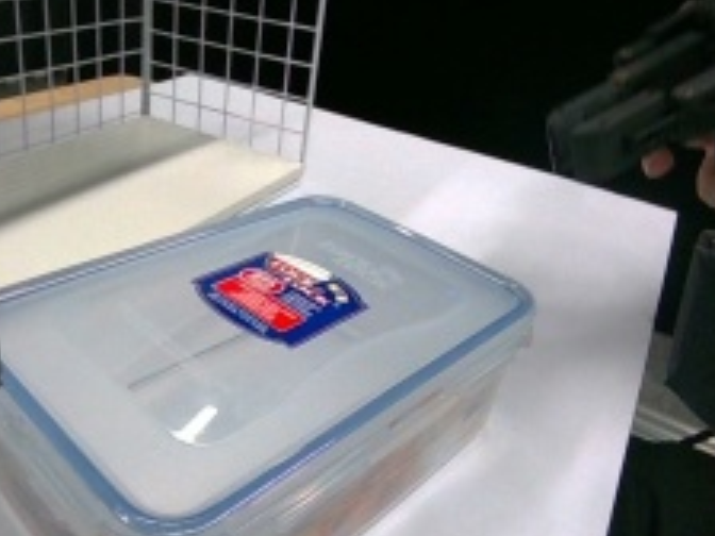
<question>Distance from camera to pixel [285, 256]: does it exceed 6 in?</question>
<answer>yes</answer>
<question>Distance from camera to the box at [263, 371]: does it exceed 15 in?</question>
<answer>no</answer>
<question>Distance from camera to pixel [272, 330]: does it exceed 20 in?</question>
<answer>no</answer>
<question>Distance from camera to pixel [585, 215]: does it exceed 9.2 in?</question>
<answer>yes</answer>
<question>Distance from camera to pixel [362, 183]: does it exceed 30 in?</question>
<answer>no</answer>
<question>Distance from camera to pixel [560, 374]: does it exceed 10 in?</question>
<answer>yes</answer>
